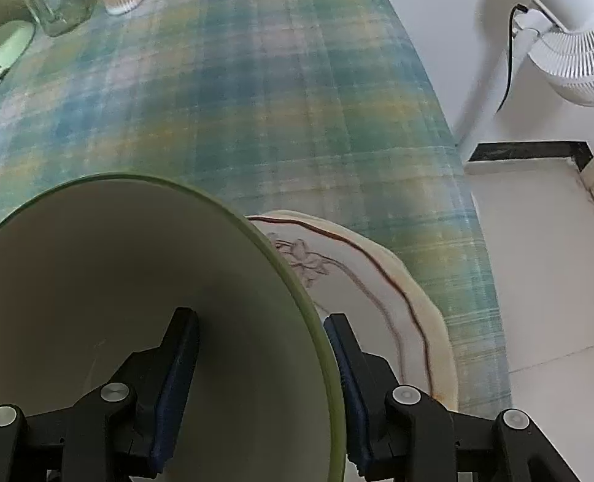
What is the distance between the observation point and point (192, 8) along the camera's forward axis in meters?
0.37

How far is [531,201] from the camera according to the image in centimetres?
100.6

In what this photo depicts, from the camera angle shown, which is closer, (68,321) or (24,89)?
(68,321)

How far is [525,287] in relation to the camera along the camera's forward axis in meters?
0.92

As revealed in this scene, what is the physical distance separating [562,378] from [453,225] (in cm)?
94.0

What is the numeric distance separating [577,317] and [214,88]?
1.11 meters

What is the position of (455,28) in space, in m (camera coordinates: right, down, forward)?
(0.318, -0.403, 0.603)

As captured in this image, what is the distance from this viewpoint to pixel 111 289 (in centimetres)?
11.0

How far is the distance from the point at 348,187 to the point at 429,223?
2.47 inches

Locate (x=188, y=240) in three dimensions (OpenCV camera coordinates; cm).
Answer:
(-2.7, 0.0, 9.2)

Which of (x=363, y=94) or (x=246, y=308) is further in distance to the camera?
(x=363, y=94)

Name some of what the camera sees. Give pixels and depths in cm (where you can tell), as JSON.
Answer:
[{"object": "cream plate", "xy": [385, 297], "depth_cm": 18.0}, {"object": "white floor fan", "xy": [587, 15]}]

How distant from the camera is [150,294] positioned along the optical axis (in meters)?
0.11

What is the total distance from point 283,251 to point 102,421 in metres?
0.14

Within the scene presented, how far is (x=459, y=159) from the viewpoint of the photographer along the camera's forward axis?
0.877 ft

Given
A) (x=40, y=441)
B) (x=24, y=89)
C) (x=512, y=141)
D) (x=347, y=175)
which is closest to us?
(x=40, y=441)

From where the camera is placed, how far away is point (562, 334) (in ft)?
2.81

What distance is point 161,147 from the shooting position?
0.959 ft
